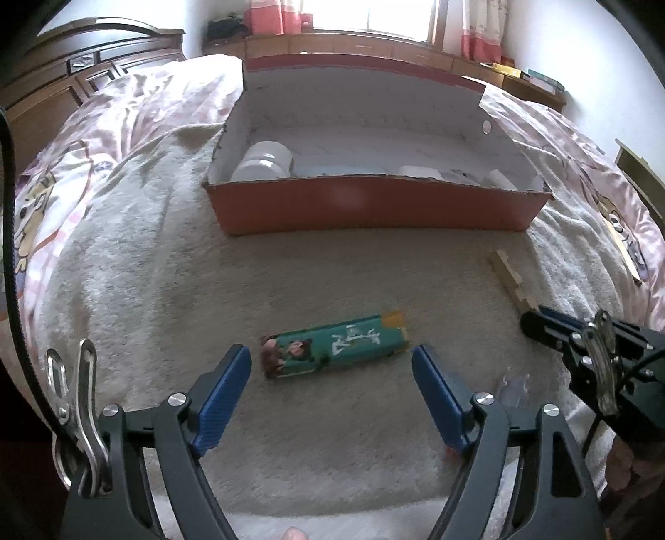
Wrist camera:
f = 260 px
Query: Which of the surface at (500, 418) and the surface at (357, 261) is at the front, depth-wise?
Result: The surface at (500, 418) is the nearer one.
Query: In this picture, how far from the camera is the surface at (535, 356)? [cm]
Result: Around 13.7cm.
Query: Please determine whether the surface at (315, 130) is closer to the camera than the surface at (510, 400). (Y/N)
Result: N
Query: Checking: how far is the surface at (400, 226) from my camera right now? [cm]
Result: Maybe 18.0cm.
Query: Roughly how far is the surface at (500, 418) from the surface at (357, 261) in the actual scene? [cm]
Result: I'd say 12.7cm.
